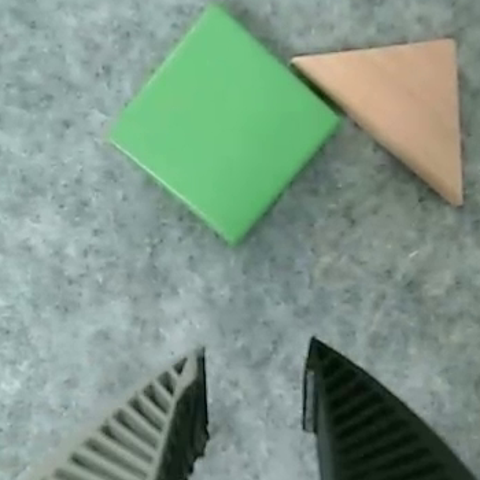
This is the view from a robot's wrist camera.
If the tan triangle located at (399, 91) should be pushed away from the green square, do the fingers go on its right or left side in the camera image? Left.
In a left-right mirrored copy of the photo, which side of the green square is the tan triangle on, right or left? Left.
